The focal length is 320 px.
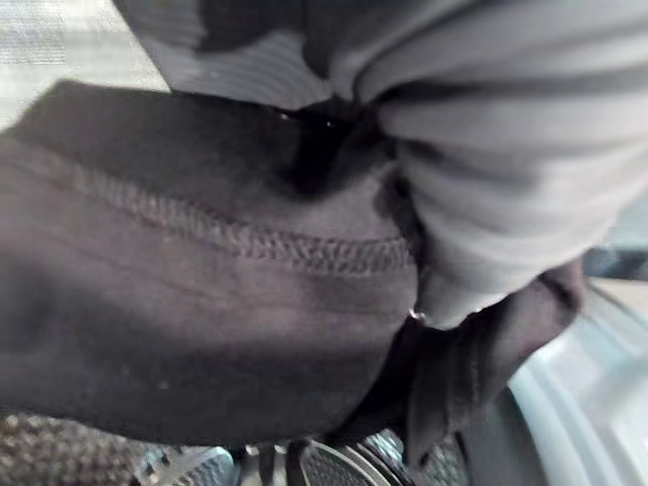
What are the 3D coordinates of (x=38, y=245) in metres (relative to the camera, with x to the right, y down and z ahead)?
(-0.061, -0.003, 0.066)

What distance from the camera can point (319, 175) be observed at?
6.6cm

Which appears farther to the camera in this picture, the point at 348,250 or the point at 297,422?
the point at 297,422

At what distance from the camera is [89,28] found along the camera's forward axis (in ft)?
0.26

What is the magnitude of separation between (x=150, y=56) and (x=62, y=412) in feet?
0.27

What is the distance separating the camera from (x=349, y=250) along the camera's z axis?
0.07m

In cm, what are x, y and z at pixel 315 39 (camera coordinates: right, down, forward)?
(-0.2, -4.3, 6.1)

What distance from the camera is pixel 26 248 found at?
61mm

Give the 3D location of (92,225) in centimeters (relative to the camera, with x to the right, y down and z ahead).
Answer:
(-5.0, -0.8, 6.7)

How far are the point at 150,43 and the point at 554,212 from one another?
7.5cm

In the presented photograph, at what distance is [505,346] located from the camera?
0.09 metres

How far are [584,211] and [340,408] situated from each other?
3.25 inches

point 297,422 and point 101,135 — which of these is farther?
point 297,422

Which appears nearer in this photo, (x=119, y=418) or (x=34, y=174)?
(x=34, y=174)

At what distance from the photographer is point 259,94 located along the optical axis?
7.9cm

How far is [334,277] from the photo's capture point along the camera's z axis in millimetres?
68

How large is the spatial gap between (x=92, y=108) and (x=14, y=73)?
0.138ft

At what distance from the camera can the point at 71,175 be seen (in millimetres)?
64

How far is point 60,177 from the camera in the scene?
0.06 m

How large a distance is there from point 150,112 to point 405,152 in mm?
49

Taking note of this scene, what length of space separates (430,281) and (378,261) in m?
0.01
